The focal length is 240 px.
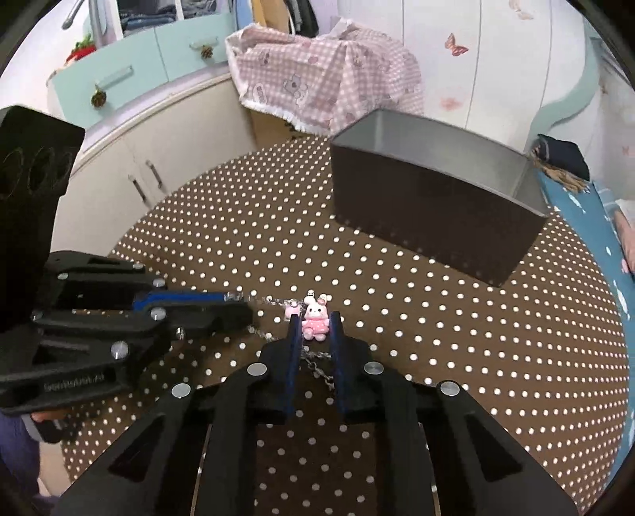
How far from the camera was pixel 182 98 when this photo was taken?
1.865 feet

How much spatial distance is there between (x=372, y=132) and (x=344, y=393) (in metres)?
0.173

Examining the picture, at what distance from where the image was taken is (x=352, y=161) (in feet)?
0.467

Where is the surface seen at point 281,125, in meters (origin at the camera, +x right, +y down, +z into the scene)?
(-0.118, -0.519, 0.812)

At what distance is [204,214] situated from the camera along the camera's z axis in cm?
22.2

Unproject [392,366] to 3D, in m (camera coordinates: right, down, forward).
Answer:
(0.044, 0.056, 0.121)

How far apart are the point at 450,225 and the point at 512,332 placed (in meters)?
0.085

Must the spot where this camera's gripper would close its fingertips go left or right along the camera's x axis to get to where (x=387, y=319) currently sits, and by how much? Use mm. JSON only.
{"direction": "right", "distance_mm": 43}

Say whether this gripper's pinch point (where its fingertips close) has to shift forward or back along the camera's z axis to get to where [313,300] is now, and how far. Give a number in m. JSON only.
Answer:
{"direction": "forward", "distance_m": 0.019}

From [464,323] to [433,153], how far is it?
13.8 cm

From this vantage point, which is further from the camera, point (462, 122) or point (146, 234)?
point (462, 122)

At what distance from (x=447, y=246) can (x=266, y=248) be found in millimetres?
131

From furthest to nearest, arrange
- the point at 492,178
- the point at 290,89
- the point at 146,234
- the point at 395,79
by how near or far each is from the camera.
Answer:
the point at 395,79 > the point at 290,89 > the point at 146,234 > the point at 492,178

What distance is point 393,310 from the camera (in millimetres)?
142

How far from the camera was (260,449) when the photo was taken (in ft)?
0.326

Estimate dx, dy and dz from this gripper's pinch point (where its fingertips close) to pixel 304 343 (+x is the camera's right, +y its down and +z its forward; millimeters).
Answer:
(-6, 9, 5)

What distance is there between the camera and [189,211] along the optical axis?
22.9 centimetres

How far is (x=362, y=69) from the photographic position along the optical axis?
1.803ft

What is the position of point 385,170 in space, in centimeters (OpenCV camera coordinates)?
(4.3, -5.5, 13.3)

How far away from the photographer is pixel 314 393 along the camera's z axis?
0.117 metres

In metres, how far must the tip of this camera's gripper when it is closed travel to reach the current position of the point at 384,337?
0.040

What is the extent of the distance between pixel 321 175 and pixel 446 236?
14.5 cm

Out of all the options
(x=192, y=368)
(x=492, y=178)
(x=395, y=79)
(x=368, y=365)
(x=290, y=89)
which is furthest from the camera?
(x=395, y=79)

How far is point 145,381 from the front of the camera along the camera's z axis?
0.124 metres

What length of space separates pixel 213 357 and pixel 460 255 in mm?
172

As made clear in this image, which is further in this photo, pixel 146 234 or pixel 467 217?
pixel 146 234

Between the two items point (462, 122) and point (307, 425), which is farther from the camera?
point (462, 122)
